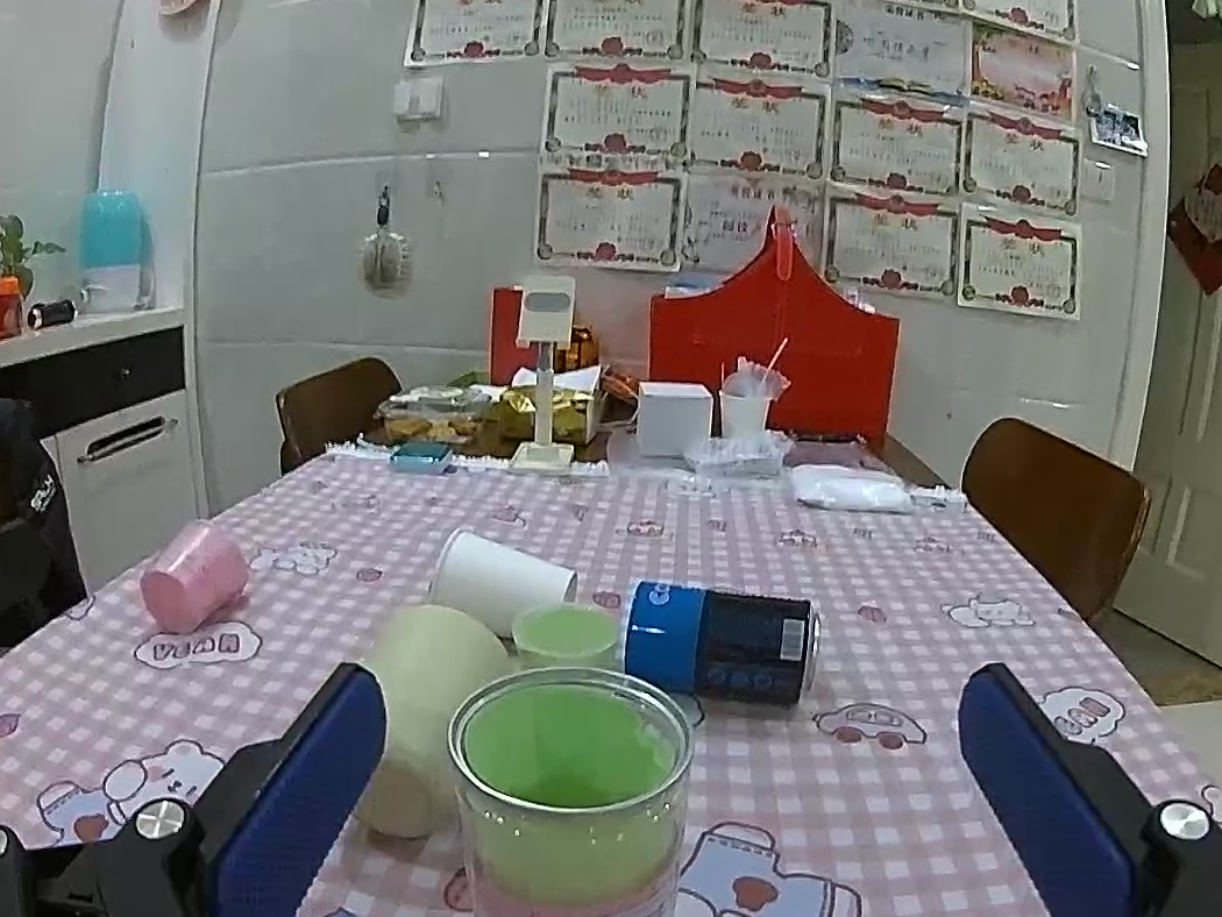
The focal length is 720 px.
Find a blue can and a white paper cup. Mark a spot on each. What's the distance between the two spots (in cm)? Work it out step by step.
Blue can: pixel (745, 648), depth: about 40.7 cm
White paper cup: pixel (487, 581), depth: about 45.8 cm
Gap across the image: about 16.6 cm
Depth gap = 45.8 - 40.7 = 5.1 cm
Distance = sqrt(gap across the image^2 + depth gap^2) = sqrt(16.6^2 + 5.1^2) = 17.4 cm
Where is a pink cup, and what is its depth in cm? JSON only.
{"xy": [203, 570], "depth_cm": 43.1}
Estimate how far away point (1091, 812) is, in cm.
6.9
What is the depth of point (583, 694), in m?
0.216
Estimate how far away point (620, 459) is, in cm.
93.1
